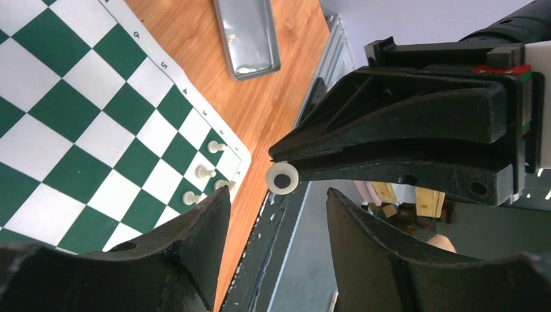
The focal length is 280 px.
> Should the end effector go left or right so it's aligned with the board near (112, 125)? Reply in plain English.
Relative to my fingers, the board near (112, 125) is on my left.
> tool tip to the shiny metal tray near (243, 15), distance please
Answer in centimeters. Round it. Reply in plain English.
Measured from the fingertips, the shiny metal tray near (243, 15) is 34 cm away.
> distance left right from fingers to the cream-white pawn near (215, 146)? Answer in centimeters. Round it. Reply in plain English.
Taken left-right from the claw, the cream-white pawn near (215, 146) is located 8 cm to the left.
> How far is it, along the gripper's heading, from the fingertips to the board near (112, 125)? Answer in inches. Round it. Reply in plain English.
Looking down the gripper's axis, the fingertips are behind the board near (112, 125) by 4 in.
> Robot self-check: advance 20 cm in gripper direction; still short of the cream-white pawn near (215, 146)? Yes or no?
No.
